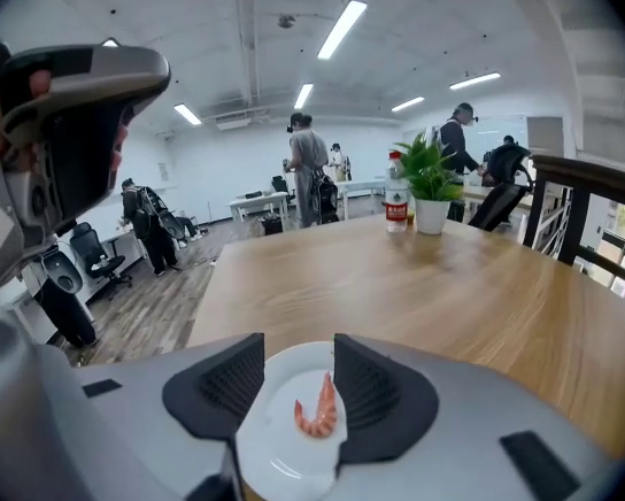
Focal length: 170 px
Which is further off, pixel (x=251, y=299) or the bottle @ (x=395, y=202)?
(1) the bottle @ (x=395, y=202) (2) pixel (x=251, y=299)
1
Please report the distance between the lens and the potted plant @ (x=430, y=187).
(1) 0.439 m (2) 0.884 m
1
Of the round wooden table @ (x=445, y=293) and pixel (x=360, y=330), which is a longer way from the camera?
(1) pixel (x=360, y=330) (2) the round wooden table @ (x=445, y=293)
2
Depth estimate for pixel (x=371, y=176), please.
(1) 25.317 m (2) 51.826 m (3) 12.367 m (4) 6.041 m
4
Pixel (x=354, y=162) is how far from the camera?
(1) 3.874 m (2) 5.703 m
2
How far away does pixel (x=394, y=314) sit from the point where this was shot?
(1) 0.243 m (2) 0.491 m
1
